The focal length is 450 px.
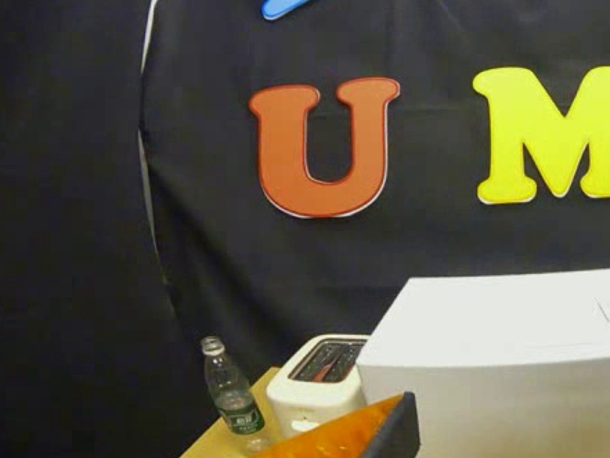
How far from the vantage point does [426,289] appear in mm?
573

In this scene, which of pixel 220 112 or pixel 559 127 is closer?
pixel 559 127

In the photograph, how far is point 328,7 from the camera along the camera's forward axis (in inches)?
32.35

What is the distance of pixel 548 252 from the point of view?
73.1 centimetres

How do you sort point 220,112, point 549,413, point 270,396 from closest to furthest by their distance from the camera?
point 549,413, point 270,396, point 220,112

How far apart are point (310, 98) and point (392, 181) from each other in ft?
0.815

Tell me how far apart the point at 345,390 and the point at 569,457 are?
0.878ft

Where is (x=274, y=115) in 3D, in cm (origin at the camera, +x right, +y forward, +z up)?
(-7.4, 87.2, 24.7)

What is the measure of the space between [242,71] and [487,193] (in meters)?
0.579

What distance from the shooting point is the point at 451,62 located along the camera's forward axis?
0.749 metres

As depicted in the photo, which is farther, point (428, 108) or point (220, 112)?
point (220, 112)

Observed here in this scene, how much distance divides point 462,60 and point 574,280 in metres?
0.515

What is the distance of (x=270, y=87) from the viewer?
0.871 meters

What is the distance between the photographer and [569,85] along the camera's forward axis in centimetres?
67.0

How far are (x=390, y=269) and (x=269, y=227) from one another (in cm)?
26.2

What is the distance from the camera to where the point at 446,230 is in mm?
796

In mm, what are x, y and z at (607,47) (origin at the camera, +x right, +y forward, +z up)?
(537, 623, 405)

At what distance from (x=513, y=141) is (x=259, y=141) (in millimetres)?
503

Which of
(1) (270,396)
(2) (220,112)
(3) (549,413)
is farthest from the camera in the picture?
(2) (220,112)

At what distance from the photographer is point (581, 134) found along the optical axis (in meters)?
0.671

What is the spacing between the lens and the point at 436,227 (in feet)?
2.631

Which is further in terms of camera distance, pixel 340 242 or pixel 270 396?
pixel 340 242

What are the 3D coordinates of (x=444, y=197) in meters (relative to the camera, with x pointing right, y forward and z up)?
(0.259, 0.788, 0.067)
